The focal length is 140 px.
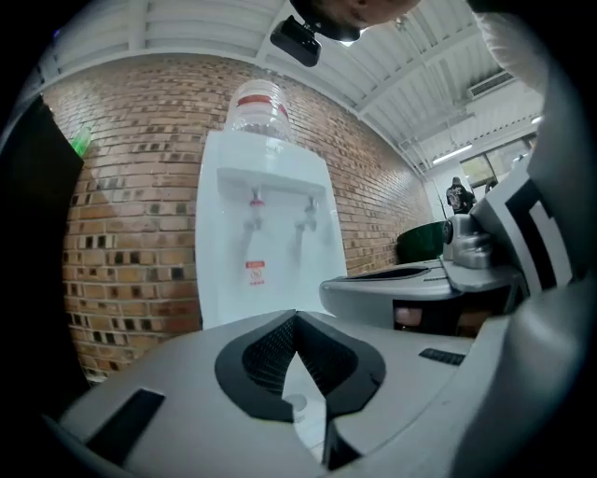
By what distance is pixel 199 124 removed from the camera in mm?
504

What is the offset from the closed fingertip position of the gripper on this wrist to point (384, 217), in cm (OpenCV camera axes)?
(82.2, -22.7, 112.5)

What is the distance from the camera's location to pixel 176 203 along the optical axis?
0.404m

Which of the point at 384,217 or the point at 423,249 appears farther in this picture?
the point at 384,217

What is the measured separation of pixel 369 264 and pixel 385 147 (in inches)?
81.35

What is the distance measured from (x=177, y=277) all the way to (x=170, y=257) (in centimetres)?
7.1

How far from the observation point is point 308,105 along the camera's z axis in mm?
1009

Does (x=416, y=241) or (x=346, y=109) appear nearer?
(x=416, y=241)

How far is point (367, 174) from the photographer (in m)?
1.229

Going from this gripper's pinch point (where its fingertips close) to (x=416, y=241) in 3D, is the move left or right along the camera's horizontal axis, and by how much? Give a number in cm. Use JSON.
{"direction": "right", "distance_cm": 88.0}

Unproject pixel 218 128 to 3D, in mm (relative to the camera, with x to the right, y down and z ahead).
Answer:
(-404, -543, 552)

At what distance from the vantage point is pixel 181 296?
355mm

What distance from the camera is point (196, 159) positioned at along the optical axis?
0.484 metres

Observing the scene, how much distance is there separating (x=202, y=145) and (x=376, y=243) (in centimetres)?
130.0

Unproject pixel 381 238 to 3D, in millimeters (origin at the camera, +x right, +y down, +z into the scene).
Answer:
(715, 23, 1126)

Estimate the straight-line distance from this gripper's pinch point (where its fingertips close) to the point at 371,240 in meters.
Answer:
1.081

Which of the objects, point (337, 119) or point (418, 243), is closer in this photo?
point (418, 243)

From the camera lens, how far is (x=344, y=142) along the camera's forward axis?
1151 mm

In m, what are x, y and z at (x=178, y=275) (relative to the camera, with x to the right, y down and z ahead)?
(-0.385, 0.128, 0.362)

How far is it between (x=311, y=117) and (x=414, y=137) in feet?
10.071

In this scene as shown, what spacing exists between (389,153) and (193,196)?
2639mm

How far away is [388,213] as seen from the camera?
1.309 metres

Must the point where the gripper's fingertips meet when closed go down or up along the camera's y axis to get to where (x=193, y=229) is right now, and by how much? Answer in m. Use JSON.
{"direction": "up", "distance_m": 0.076}

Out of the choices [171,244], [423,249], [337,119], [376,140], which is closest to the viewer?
[171,244]

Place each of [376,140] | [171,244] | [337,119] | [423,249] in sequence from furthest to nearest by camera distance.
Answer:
[376,140], [337,119], [423,249], [171,244]

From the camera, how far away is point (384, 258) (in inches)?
43.53

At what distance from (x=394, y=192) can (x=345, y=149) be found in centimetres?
89.6
